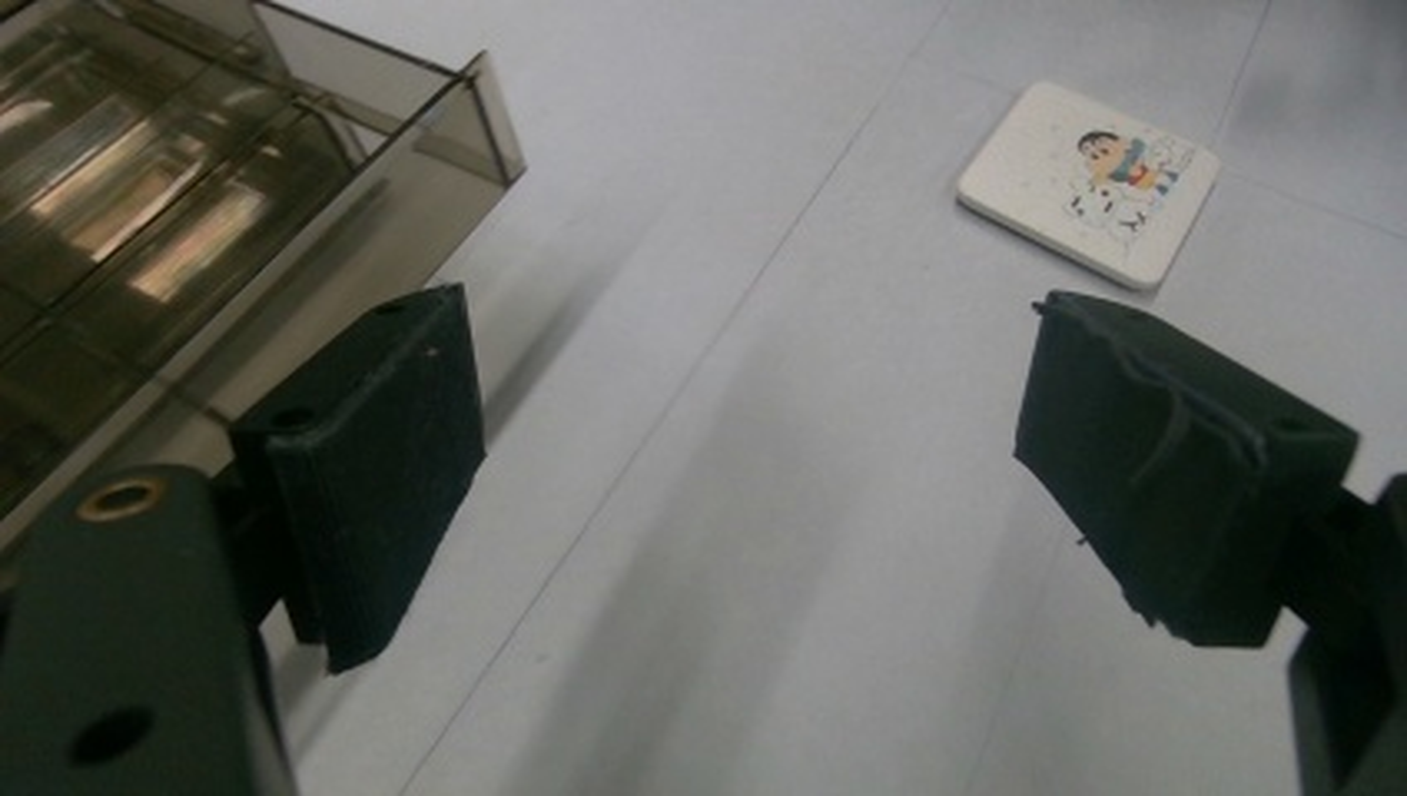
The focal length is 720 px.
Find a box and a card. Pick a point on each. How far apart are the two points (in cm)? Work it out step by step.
Box: pixel (204, 184), depth ≈ 18.6 cm
Card: pixel (1083, 184), depth ≈ 19.6 cm
Difference across the image ≈ 23.4 cm
Depth difference = 19.6 - 18.6 = 1.0 cm
Total distance = √(difference across the image² + depth difference²) = √(23.4² + 1.0²) = 23.4 cm
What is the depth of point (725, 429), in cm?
16.9
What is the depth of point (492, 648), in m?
0.15
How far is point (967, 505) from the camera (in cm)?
16.0
